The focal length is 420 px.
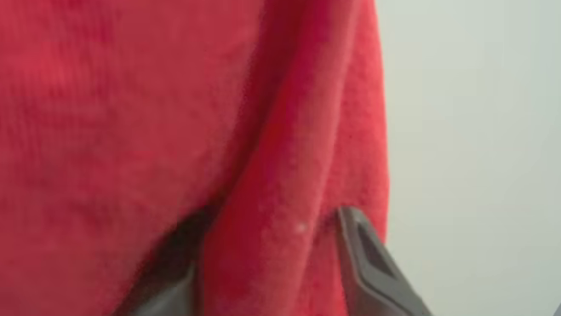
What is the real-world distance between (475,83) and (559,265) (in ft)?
0.906

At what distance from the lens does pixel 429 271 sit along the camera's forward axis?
2.077ft

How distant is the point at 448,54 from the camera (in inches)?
22.42

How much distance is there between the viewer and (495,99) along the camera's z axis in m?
0.568

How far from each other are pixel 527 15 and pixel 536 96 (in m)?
0.096

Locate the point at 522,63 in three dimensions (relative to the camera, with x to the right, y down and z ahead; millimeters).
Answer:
(293, -113, 550)

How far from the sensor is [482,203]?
1.965ft

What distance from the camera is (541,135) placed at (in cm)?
56.4

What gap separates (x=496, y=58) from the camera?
0.556 m

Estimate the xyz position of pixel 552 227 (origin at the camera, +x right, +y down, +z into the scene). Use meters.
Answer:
(0.365, 0.094, 0.581)

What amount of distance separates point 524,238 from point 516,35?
266 millimetres

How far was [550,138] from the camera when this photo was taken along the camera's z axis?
1.843 feet

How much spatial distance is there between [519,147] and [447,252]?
0.170 metres

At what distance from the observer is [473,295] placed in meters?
0.621

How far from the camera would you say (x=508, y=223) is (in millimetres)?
594

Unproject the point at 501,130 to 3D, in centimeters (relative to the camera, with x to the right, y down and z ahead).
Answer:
(28.5, -3.4, 57.5)
